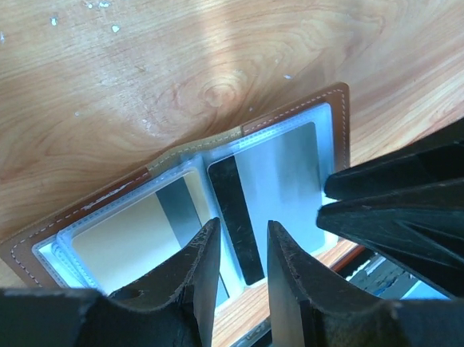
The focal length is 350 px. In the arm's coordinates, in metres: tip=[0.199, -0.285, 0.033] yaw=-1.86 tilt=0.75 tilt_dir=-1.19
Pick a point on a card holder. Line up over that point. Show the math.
Card holder: pixel (243, 176)
Spot straight below the gripper: (221, 211)
Gap right in the image ≈ 0.012 m
Gap up in the image ≈ 0.016 m
Image right, in the arm's axes = (cos(yaw), sin(yaw)) = (cos(-1.86), sin(-1.86)) = (-0.285, -0.958)
Image up, in the arm's axes = (-sin(yaw), cos(yaw)) = (0.958, -0.285)
Move = gap right × image right + gap up × image up = 0.012 × (-0.285, -0.958) + 0.016 × (0.958, -0.285) = (0.012, -0.016) m
Target = tip + move = (0.199, -0.285) + (0.012, -0.016) = (0.211, -0.301) m
Length of the move = √(0.012² + (-0.016)²) = 0.02000 m
Already lined up (within 0.02 m)? 0.02000 ≥ 0.02, so no
